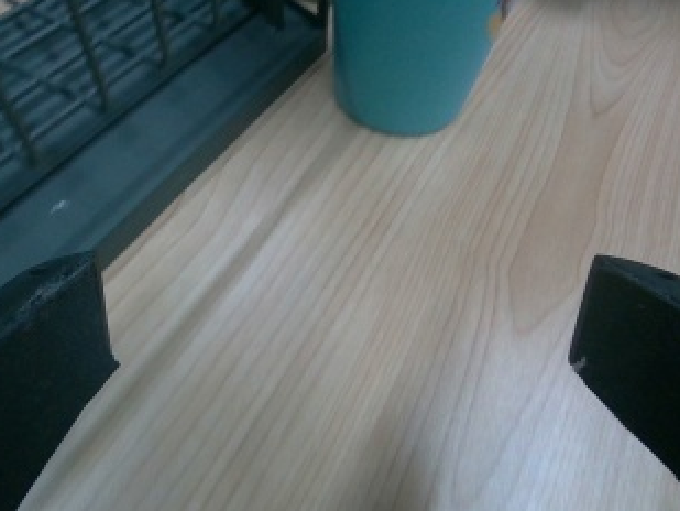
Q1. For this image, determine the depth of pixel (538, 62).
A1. 251 mm

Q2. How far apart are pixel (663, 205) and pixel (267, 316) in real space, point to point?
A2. 162 mm

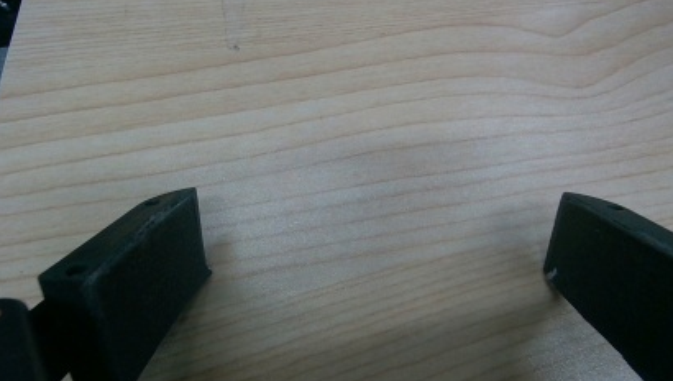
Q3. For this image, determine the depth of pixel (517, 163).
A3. 111 mm

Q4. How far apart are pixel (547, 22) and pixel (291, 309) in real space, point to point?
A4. 143 mm

